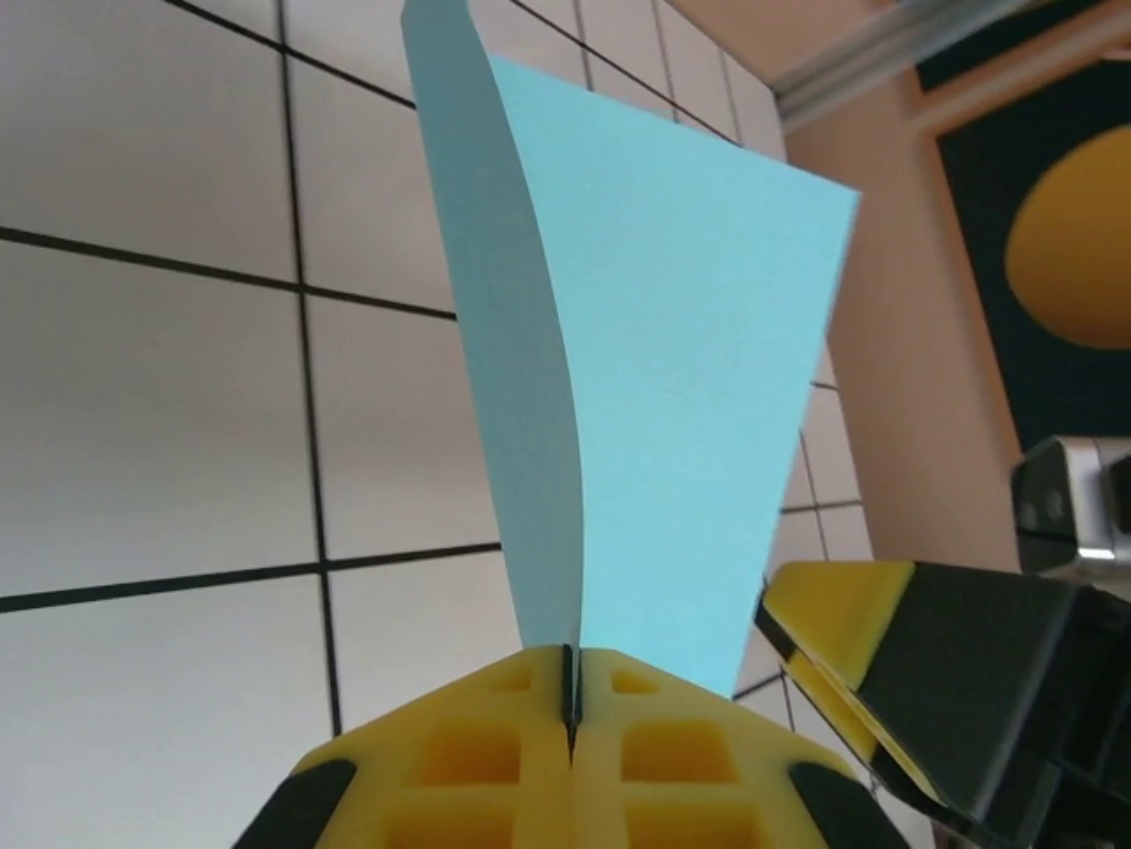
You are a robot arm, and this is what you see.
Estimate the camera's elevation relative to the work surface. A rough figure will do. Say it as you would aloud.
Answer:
Two hundred twenty-three millimetres.
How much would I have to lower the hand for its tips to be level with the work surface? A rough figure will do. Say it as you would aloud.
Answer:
One hundred fifty-five millimetres.
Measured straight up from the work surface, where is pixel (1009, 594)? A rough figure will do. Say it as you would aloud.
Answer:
One hundred eighty-three millimetres.
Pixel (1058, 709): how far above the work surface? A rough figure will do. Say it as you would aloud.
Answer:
One hundred eighty-six millimetres.
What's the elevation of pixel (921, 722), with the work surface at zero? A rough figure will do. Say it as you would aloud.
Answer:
One hundred sixty-two millimetres.
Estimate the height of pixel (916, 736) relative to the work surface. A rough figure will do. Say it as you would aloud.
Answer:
One hundred sixty-one millimetres.
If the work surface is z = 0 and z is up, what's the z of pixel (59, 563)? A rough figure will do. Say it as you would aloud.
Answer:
Zero millimetres.
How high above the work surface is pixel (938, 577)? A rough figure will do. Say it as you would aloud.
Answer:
One hundred sixty-nine millimetres.
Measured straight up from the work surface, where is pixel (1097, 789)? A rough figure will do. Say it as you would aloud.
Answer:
One hundred eighty-nine millimetres.
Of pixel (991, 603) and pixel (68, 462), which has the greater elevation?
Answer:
Pixel (991, 603).
